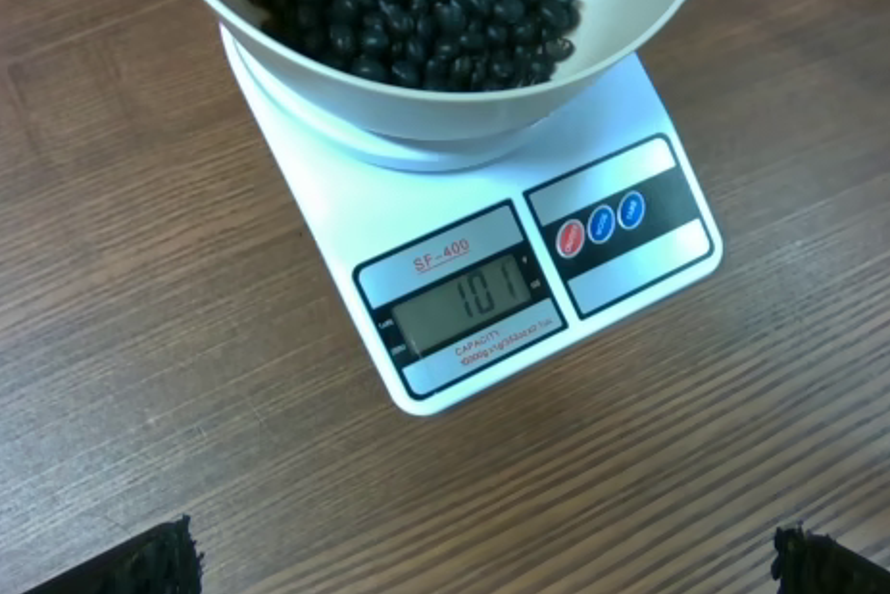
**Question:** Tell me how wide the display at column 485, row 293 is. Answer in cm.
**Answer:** 2 cm.

